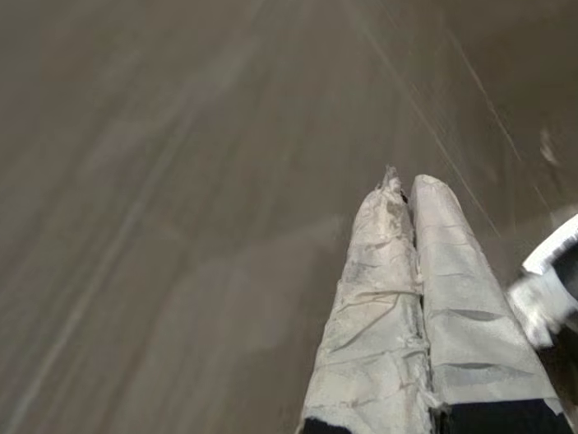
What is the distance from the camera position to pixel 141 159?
11.54 inches

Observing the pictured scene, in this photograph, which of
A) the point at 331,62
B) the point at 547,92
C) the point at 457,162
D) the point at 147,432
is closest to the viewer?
the point at 147,432

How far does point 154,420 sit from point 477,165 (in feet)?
2.402

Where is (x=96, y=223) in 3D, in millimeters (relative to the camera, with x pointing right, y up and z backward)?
(-88, -3, -260)

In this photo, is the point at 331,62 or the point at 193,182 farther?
the point at 331,62

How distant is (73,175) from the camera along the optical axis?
0.847 feet

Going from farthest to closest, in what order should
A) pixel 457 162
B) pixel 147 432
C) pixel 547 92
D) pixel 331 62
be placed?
pixel 547 92
pixel 457 162
pixel 331 62
pixel 147 432

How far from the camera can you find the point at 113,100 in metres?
0.290

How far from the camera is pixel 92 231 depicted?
0.257 m

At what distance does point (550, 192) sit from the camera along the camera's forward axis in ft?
3.913

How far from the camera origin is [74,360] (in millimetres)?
233

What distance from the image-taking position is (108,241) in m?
0.263

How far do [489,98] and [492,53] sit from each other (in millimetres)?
102

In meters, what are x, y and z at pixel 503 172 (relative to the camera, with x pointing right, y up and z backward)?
(0.412, 0.085, -0.988)

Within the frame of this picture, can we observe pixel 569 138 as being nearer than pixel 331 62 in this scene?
No

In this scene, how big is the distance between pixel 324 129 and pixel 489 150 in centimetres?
58.1

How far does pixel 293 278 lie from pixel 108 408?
158mm

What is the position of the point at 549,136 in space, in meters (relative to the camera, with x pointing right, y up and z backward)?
(0.558, 0.173, -1.089)

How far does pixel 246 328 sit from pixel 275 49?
241mm

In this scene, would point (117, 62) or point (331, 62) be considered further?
point (331, 62)

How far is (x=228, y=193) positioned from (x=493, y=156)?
762 millimetres

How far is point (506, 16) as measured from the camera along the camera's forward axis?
0.927 metres

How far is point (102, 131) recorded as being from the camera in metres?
0.278
